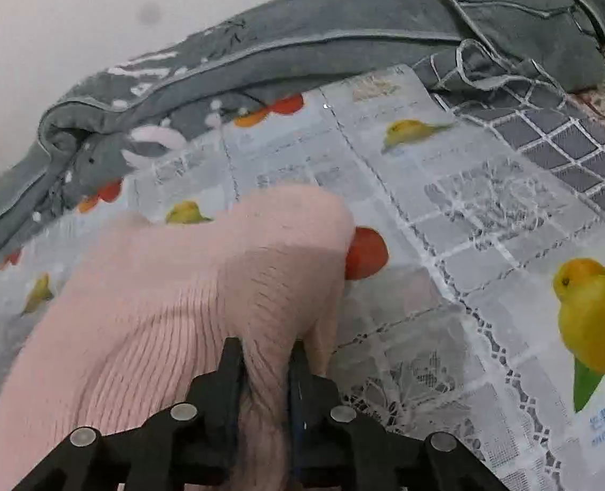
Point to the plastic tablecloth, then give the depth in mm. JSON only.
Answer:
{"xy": [499, 246], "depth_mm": 156}

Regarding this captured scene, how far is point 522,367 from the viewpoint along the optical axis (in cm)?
10.1

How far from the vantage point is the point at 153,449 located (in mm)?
56

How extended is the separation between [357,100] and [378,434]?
33.3 cm

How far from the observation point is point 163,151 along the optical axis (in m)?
0.398

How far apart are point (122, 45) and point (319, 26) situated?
1.924 ft

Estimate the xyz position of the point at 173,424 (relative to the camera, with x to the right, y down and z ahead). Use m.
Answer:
(-0.030, 0.042, 0.065)

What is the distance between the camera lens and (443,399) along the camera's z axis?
0.104 metres

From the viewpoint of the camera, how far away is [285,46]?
343 mm

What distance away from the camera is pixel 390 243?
0.599ft

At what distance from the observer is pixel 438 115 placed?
30.1 cm

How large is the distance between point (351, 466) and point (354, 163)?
24.8 cm

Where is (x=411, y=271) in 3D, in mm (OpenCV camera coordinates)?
(56, 13, 161)

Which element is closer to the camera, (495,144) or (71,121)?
(495,144)

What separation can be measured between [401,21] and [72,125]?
1.605 ft

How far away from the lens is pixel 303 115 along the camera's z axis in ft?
1.102

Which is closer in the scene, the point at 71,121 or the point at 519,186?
the point at 519,186

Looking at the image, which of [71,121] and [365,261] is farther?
[71,121]
